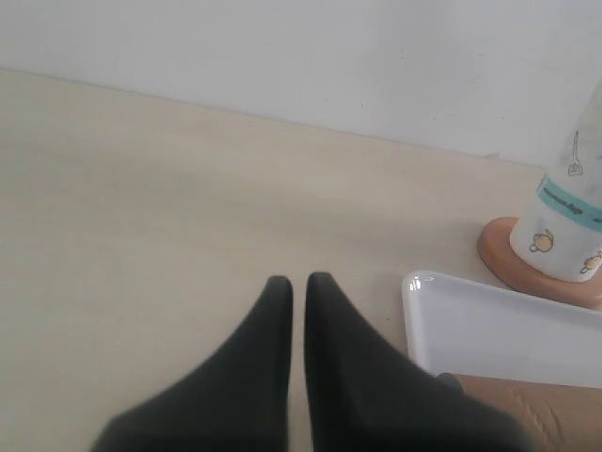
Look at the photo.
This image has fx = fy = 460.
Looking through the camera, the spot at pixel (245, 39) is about 0.608 metres away.
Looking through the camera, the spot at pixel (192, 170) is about 0.501 metres away.
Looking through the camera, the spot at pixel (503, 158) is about 0.707 metres away.
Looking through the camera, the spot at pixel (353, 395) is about 0.064 metres away.
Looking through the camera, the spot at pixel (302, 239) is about 0.437 metres away.
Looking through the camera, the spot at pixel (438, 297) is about 0.404 metres away.
